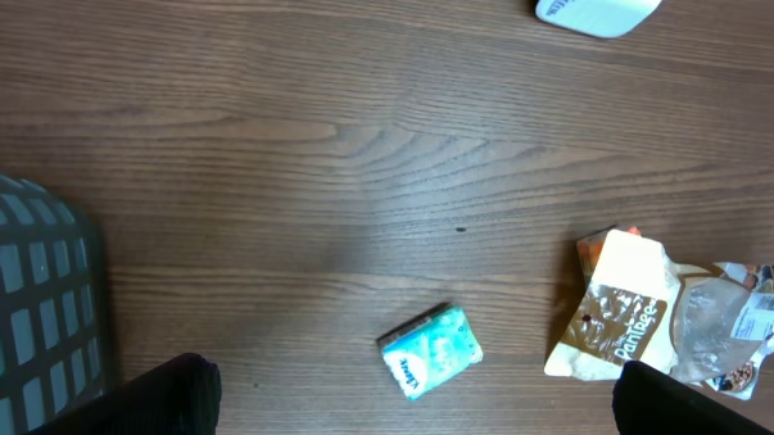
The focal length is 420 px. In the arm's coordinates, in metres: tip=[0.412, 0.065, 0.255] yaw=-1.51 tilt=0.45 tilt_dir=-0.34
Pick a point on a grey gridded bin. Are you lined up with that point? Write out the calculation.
Grey gridded bin: pixel (55, 340)
Where the gripper would land: (354, 259)
Error right in the image ~ -0.170 m
Error up in the image ~ -0.036 m
Image right, in the arm's axes = (cos(yaw), sin(yaw)) = (cos(-1.51), sin(-1.51)) = (0.061, -0.998)
Image up, in the arm's axes = (-sin(yaw), cos(yaw)) = (0.998, 0.061)
Move = error right * image right + error up * image up = -0.170 * (0.061, -0.998) + (-0.036) * (0.998, 0.061) = (-0.046, 0.167) m
Goal = tip + move = (0.412, 0.065) + (-0.046, 0.167) = (0.366, 0.232) m
Length of the move = sqrt((-0.046)**2 + 0.167**2) = 0.173 m
Lined up (within 0.02 m)? 0.173 >= 0.02, so no
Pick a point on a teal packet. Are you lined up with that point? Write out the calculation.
Teal packet: pixel (431, 348)
Where the gripper would land: (354, 259)
Error right in the image ~ 0.063 m
Error up in the image ~ -0.071 m
Image right, in the arm's axes = (cos(yaw), sin(yaw)) = (cos(-1.51), sin(-1.51)) = (0.061, -0.998)
Image up, in the arm's axes = (-sin(yaw), cos(yaw)) = (0.998, 0.061)
Move = error right * image right + error up * image up = 0.063 * (0.061, -0.998) + (-0.071) * (0.998, 0.061) = (-0.067, -0.067) m
Goal = tip + move = (0.412, 0.065) + (-0.067, -0.067) = (0.345, -0.002) m
Length of the move = sqrt((-0.067)**2 + (-0.067)**2) = 0.095 m
Lined up (within 0.02 m)? 0.095 >= 0.02, so no
